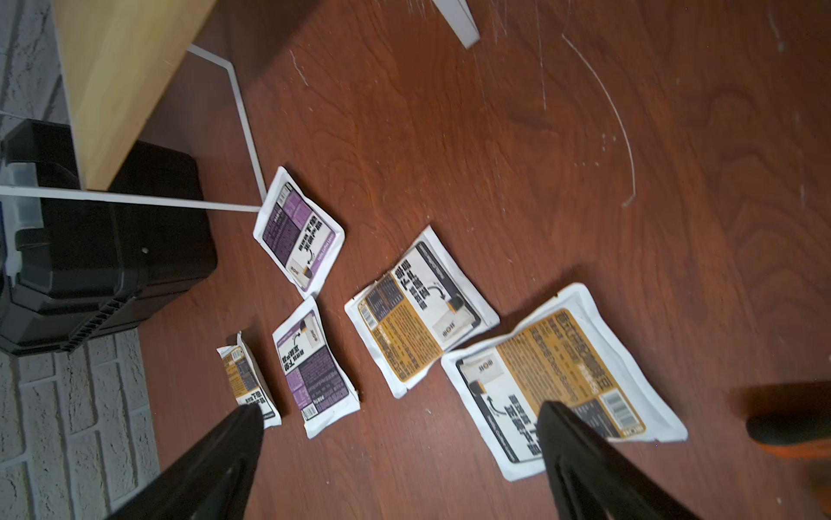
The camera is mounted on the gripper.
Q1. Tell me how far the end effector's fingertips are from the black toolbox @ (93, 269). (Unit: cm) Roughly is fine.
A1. The Euclidean distance from the gripper fingertips to the black toolbox @ (93, 269) is 41 cm.

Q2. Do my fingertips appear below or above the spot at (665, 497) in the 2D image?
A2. In the 2D image, the fingertips are above the spot at (665, 497).

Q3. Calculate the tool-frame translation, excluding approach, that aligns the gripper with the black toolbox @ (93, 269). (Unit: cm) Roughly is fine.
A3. Aligning the claw with the black toolbox @ (93, 269) in the gripper frame takes 34 cm to the left and 7 cm down.

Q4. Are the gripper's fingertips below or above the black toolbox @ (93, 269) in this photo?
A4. The gripper's fingertips appear below the black toolbox @ (93, 269) in the photo.

